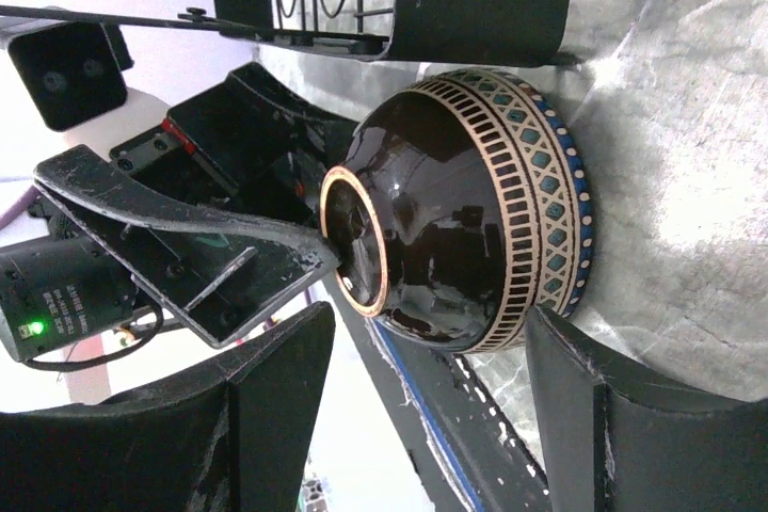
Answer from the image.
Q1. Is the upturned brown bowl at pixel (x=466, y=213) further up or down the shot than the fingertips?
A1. up

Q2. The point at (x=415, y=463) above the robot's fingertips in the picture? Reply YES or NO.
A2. NO

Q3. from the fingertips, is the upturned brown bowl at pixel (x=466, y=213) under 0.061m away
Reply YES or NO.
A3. YES

